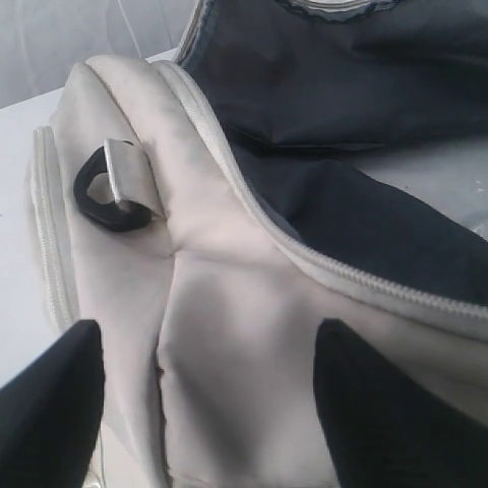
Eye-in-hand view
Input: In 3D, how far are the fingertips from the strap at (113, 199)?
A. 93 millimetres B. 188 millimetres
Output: A
